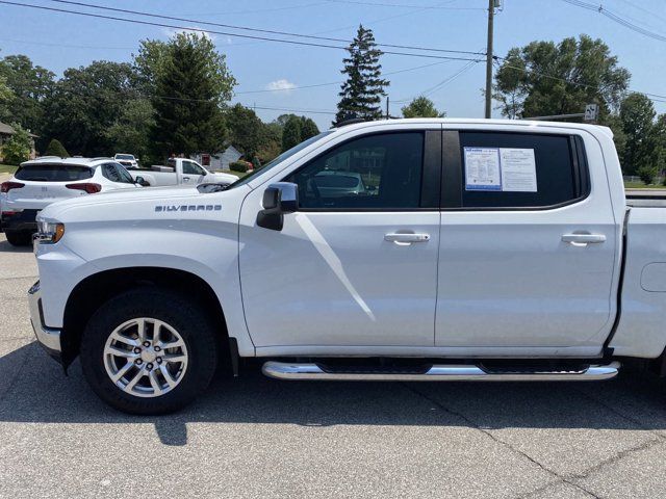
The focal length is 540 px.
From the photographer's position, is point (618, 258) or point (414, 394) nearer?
point (618, 258)

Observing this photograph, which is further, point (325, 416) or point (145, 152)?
point (145, 152)

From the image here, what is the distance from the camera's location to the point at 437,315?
11.3 feet

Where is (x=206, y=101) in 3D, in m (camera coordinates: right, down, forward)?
(-11.80, -13.84, 50.66)

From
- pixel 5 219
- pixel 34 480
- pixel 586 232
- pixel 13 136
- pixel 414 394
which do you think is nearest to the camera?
pixel 34 480

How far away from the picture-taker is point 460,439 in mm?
3410

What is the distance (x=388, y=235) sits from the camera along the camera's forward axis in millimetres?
3381

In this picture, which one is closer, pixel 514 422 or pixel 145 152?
pixel 514 422

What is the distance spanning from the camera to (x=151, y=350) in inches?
138

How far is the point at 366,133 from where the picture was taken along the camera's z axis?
357cm

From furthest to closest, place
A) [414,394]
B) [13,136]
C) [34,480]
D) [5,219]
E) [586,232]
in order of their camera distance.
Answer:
[13,136] > [5,219] > [414,394] > [586,232] > [34,480]

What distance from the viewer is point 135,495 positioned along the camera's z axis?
9.04 feet

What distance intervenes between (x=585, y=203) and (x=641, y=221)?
1.15 feet

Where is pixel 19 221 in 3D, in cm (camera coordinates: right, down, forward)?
(-551, -48, 952)

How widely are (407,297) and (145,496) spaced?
184 cm

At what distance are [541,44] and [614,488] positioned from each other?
68386 mm

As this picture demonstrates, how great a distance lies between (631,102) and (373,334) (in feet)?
254

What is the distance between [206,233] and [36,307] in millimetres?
1242

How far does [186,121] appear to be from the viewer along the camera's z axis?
50.2 metres

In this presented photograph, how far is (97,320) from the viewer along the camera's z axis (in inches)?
136

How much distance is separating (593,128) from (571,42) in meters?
68.3

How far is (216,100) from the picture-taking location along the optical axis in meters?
58.1

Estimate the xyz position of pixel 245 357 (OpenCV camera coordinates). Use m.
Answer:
(-0.58, 0.71, 3.58)
